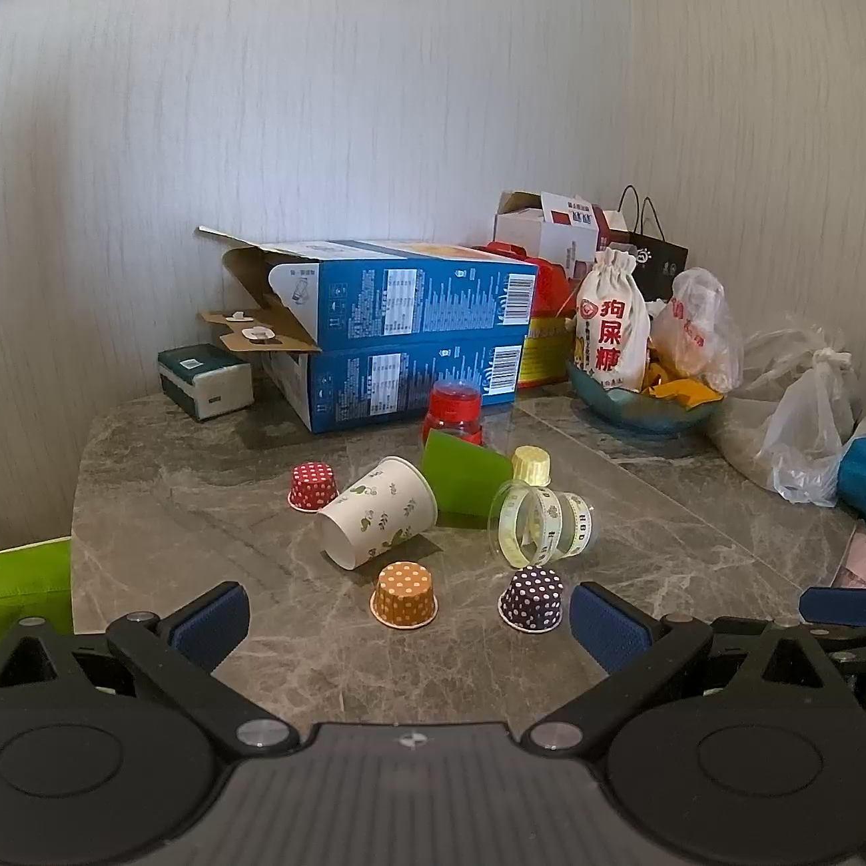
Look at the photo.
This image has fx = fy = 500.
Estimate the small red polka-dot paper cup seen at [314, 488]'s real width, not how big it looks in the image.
41 mm
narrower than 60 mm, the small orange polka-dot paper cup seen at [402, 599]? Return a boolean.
true
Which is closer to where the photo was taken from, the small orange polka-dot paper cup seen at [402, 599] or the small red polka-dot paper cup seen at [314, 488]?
the small orange polka-dot paper cup
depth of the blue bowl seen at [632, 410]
576 mm
